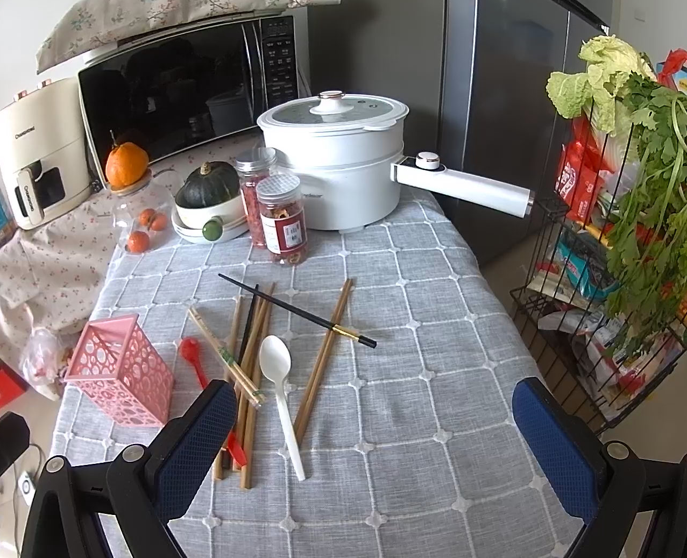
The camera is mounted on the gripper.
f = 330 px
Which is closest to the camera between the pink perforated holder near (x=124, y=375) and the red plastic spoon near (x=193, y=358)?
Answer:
the pink perforated holder
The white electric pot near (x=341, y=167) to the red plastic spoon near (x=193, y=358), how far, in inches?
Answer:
12.1 inches
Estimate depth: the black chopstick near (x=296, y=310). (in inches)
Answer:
15.4 inches
